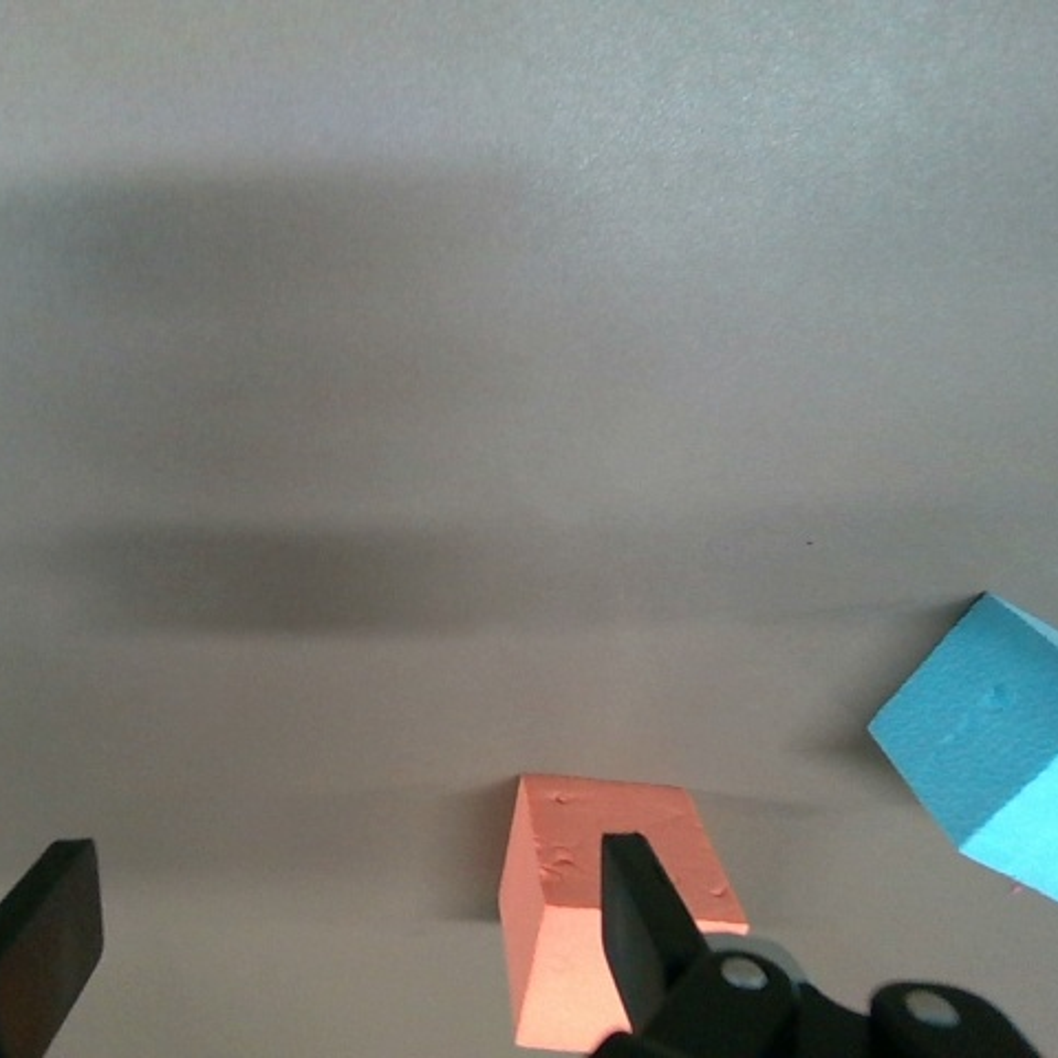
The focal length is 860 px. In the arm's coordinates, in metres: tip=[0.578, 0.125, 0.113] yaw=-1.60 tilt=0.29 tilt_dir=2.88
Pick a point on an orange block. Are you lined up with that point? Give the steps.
Orange block: pixel (567, 1008)
Going straight down, the gripper lands at: (395, 579)
Gap right in the picture ≈ 0.055 m
Gap up in the picture ≈ -0.116 m
Picture right, in the arm's axes = (cos(yaw), sin(yaw)) = (cos(-1.60), sin(-1.60)) = (-0.029, -1.000)
Picture up, in the arm's axes = (-sin(yaw), cos(yaw)) = (1.000, -0.029)
Move = gap right * picture right + gap up * picture up = 0.055 * (-0.029, -1.000) + (-0.116) * (1.000, -0.029) = (-0.118, -0.052) m
New position = tip + move = (0.578, 0.125) + (-0.118, -0.052) = (0.460, 0.073) m
Distance to move = sqrt((-0.118)^2 + (-0.052)^2) = 0.129 m
Lined up (within 0.02 m)? 0.129 >= 0.02, so no
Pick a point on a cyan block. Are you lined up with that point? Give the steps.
Cyan block: pixel (992, 732)
Going straight down, the gripper lands at: (395, 579)
Gap right in the picture ≈ 0.173 m
Gap up in the picture ≈ -0.029 m
Picture right, in the arm's axes = (cos(yaw), sin(yaw)) = (cos(-1.60), sin(-1.60)) = (-0.029, -1.000)
Picture up, in the arm's axes = (-sin(yaw), cos(yaw)) = (1.000, -0.029)
Move = gap right * picture right + gap up * picture up = 0.173 * (-0.029, -1.000) + (-0.029) * (1.000, -0.029) = (-0.034, -0.172) m
New position = tip + move = (0.578, 0.125) + (-0.034, -0.172) = (0.544, -0.047) m
Distance to move = sqrt((-0.034)^2 + (-0.172)^2) = 0.175 m
Lined up (within 0.02 m)? 0.175 >= 0.02, so no
